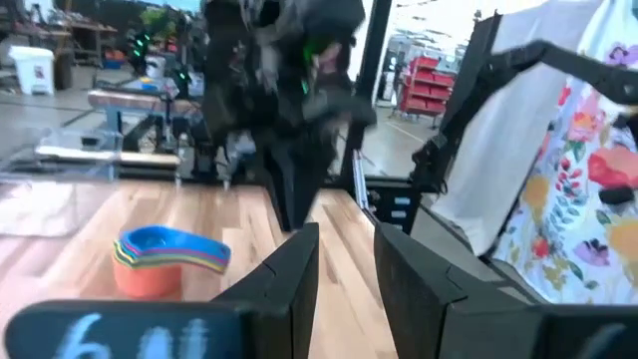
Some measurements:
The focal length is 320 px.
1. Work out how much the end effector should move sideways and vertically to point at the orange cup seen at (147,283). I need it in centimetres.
22.6 cm left, then 19.7 cm down
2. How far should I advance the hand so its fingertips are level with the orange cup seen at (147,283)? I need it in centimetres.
23.2 cm
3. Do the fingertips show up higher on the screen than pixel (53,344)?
yes
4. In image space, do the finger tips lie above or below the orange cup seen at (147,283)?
above
